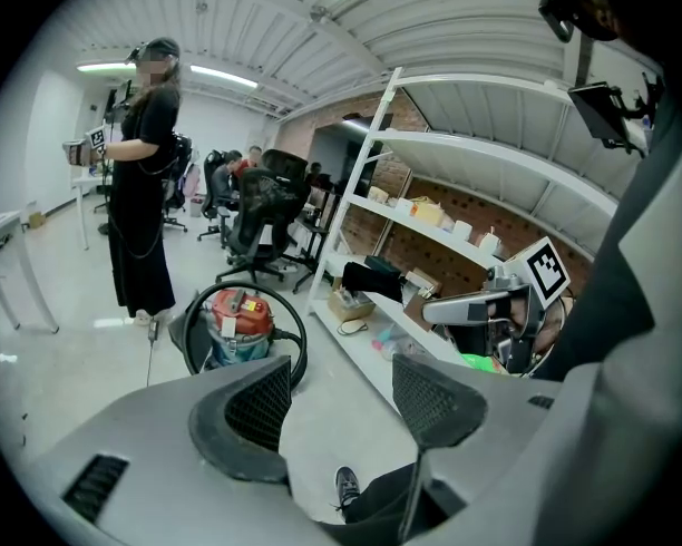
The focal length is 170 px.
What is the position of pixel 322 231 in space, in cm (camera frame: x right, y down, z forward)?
(-18.9, -43.1, 169.9)

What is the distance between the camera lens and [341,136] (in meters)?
1.355

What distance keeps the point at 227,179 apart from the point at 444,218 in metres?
2.145

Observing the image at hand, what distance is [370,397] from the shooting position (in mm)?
931

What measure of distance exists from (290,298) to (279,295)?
677 mm

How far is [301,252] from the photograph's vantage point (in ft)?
8.084

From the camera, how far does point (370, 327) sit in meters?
1.295

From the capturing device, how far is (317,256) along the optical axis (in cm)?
198.0

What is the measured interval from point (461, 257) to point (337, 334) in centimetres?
108.6

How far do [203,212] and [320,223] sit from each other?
149.3 centimetres

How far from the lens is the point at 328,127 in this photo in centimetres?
150.8

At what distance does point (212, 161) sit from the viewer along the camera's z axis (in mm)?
1484

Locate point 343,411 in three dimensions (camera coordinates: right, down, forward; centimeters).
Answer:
(1.5, 79.6, 80.3)

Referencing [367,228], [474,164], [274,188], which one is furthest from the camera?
[367,228]

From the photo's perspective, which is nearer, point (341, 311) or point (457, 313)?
point (457, 313)

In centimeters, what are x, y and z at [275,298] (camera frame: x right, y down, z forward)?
(-36.7, 14.1, 90.8)

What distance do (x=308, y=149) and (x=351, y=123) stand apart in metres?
1.752

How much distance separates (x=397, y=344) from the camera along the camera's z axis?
1.055 meters

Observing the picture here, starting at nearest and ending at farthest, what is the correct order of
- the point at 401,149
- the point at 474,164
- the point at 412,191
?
the point at 474,164 < the point at 401,149 < the point at 412,191

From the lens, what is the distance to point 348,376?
1.033 metres

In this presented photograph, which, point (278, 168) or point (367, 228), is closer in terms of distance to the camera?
point (278, 168)

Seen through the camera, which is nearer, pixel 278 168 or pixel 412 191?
pixel 278 168

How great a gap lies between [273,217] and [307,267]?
3.438ft
